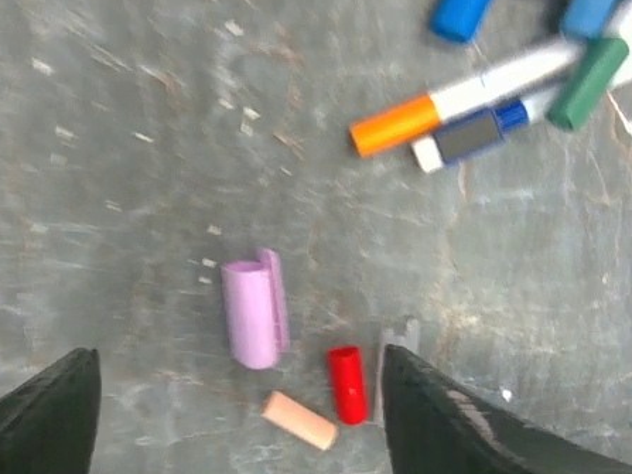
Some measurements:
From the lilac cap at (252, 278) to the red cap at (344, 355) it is 51 mm.
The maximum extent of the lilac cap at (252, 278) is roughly 42 mm.
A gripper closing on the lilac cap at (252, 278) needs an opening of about 23 mm.
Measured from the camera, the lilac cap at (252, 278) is 227 mm away.
